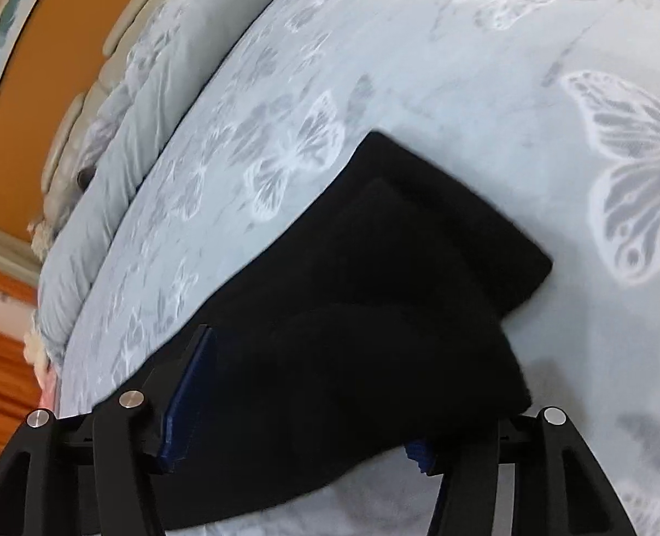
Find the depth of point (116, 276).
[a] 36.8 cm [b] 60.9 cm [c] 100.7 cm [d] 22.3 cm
b
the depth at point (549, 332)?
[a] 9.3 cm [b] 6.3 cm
a
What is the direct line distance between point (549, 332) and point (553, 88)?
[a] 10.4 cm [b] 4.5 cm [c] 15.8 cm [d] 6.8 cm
a
